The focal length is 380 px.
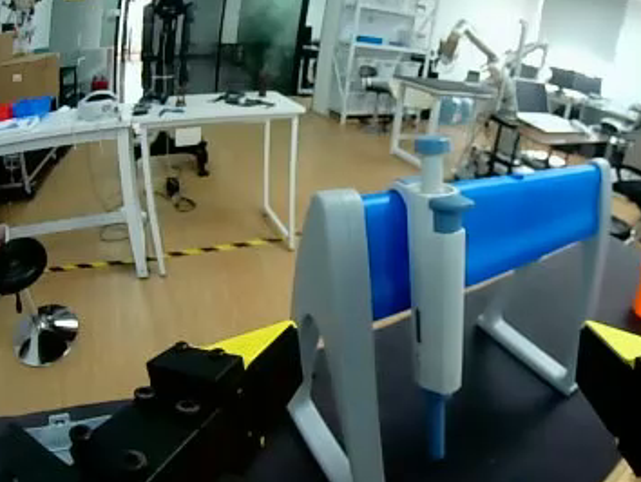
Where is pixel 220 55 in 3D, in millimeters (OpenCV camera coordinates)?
(-1605, -2540, 4997)

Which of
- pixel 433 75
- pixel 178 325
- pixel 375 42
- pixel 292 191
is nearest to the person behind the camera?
pixel 178 325

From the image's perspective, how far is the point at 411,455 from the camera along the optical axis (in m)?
0.330

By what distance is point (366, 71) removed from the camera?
4113mm

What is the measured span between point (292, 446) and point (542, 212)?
31.2 centimetres

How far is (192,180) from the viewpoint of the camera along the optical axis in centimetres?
278.6

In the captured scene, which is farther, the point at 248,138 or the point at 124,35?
the point at 124,35

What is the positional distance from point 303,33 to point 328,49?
114.7 centimetres

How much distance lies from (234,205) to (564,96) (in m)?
4.660

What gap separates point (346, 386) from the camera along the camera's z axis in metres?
0.205

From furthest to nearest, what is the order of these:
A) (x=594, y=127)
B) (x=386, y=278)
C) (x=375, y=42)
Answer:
(x=375, y=42) → (x=594, y=127) → (x=386, y=278)

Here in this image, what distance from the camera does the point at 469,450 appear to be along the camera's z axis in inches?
12.88

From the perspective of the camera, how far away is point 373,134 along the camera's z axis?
4070 mm

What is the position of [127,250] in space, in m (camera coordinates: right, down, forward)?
(-1.083, 0.088, 1.946)

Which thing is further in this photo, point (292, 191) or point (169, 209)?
point (169, 209)

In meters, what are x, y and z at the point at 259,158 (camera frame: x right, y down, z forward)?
(-0.539, -0.680, 3.244)

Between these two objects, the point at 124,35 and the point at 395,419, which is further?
the point at 124,35

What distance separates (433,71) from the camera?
4712 mm

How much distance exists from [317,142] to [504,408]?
3.546 meters

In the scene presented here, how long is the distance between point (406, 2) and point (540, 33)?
8.431ft

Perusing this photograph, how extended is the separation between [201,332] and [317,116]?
365.0cm

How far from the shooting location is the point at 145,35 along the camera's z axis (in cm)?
238.4

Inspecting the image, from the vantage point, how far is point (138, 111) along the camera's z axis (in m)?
1.488
